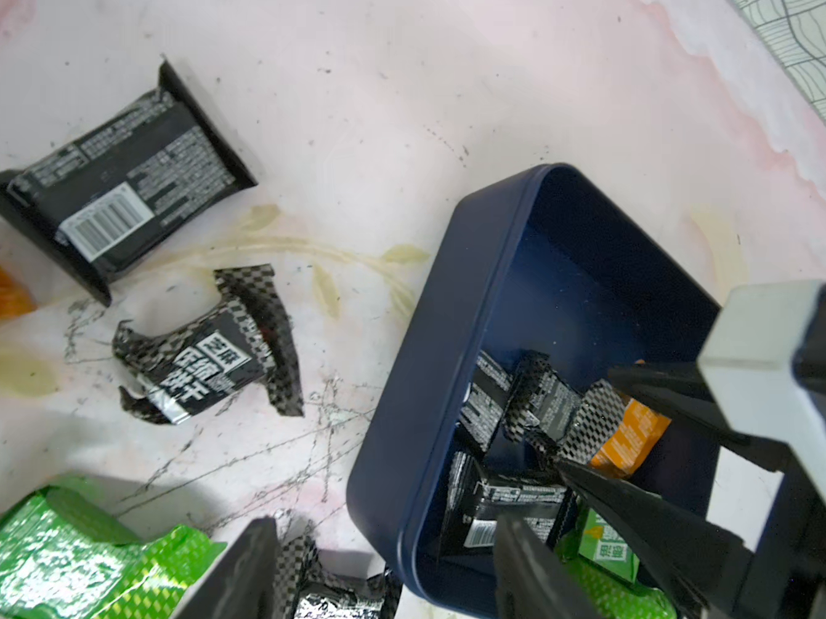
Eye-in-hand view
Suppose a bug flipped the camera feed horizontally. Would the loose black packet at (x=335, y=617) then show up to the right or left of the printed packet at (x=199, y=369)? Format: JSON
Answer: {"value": "left"}
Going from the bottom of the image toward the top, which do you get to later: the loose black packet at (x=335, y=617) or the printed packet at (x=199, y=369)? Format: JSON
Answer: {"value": "the printed packet"}
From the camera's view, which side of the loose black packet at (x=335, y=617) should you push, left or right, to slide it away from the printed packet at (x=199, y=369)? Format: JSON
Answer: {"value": "left"}
